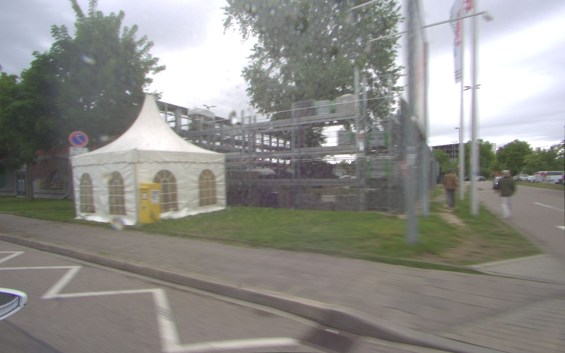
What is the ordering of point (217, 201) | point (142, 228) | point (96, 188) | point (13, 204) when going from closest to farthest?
point (142, 228) < point (96, 188) < point (217, 201) < point (13, 204)

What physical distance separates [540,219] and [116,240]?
14.5m

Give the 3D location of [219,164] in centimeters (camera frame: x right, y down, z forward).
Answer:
(-268, -69, 1220)

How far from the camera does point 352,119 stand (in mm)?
11985

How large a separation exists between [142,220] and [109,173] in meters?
2.25

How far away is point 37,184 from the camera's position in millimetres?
24050

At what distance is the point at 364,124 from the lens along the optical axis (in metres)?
12.1

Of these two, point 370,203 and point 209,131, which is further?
point 209,131

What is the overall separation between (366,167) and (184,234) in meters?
8.15

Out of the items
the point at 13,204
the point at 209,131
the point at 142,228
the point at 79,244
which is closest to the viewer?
the point at 79,244

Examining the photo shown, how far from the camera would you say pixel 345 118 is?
1137 centimetres

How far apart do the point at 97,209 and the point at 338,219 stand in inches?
337

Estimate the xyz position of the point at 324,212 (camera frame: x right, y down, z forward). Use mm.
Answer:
(1489, 1046, 10254)

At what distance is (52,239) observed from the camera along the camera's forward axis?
7786 millimetres

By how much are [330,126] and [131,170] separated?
7.17 m

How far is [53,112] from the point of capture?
1366cm

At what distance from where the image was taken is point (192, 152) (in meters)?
11.0

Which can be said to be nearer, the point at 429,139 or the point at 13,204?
the point at 429,139

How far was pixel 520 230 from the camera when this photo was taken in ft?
27.6

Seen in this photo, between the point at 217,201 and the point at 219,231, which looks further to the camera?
the point at 217,201

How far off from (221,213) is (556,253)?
9469 millimetres

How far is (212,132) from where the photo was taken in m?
14.8

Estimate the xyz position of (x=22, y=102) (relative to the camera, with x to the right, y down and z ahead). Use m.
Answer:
(-11.34, -3.32, 12.60)
